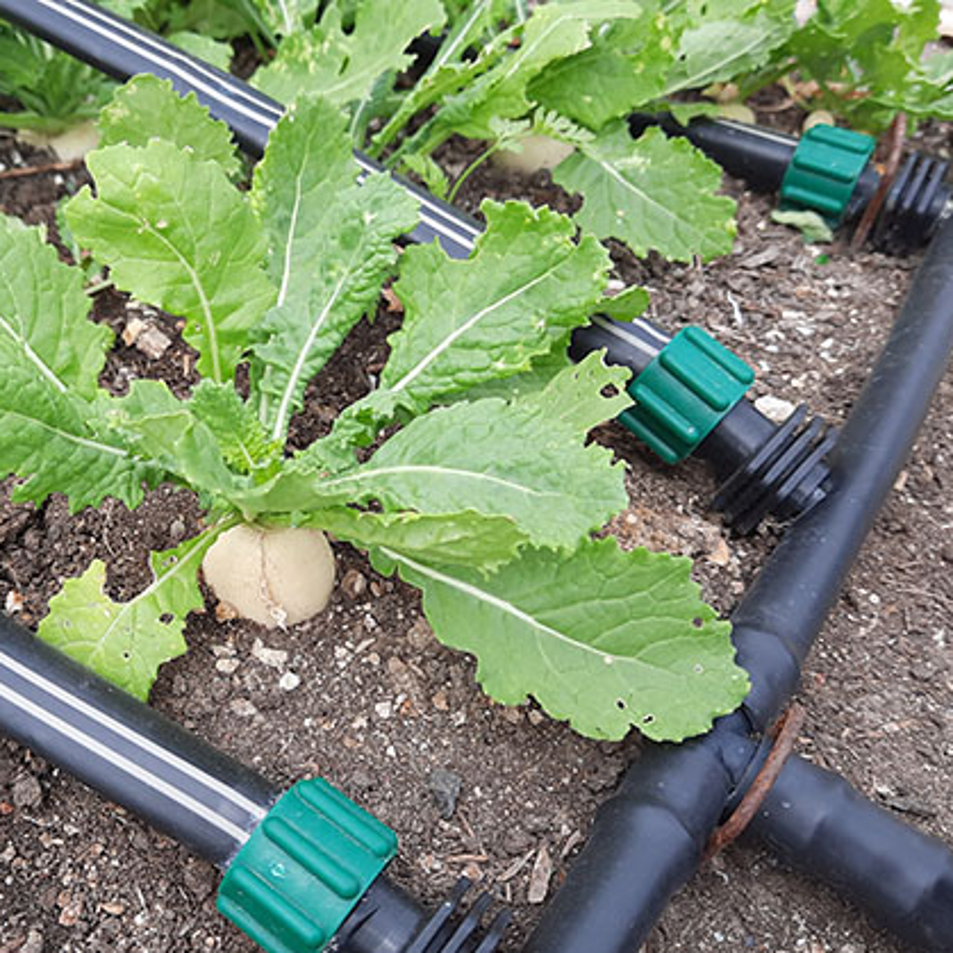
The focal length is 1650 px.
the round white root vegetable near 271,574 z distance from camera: 0.41 meters.
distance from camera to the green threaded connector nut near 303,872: 0.36 meters.
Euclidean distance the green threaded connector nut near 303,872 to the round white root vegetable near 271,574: 0.08 meters.
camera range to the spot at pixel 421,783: 0.40 meters.
